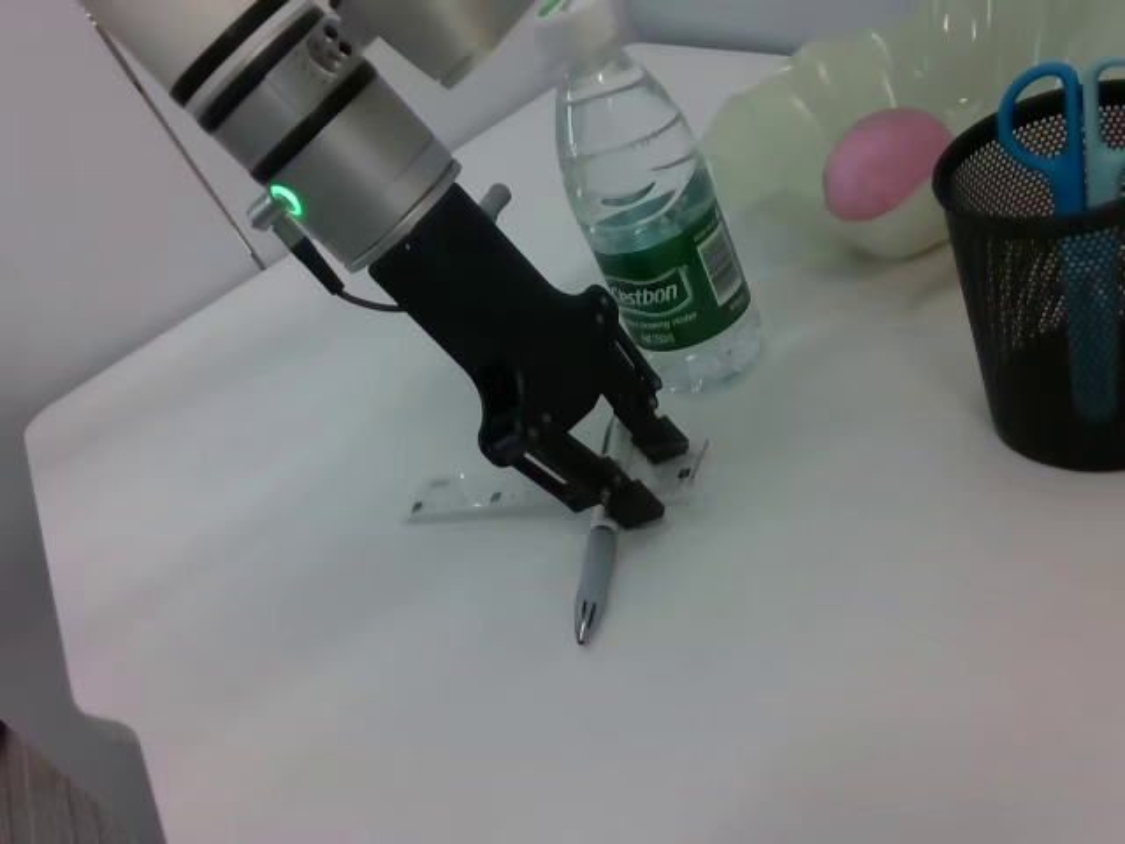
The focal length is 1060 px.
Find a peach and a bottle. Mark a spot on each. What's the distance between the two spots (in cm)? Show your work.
Peach: at (888, 162), depth ≈ 48.0 cm
Bottle: at (654, 229), depth ≈ 43.9 cm
Offset in the image plane ≈ 11.4 cm
Depth offset = 48.0 − 43.9 = 4.1 cm
Distance = √(offset in the image plane² + depth offset²) = √(11.4² + 4.1²) = 12.1 cm
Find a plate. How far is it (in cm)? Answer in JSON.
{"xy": [827, 88], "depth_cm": 60.7}
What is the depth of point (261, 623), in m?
0.49
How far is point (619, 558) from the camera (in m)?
0.43
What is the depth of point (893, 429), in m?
0.42
